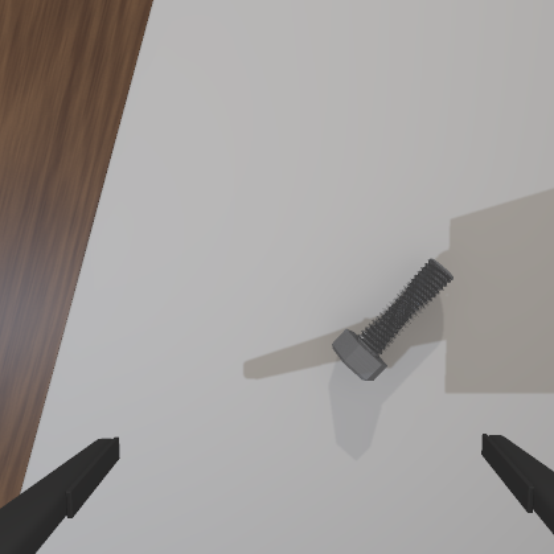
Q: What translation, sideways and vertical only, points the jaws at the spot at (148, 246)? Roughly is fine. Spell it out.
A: left: two inches; up: two inches
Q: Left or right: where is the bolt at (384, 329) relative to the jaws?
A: right
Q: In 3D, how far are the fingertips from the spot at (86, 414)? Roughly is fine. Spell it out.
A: four inches
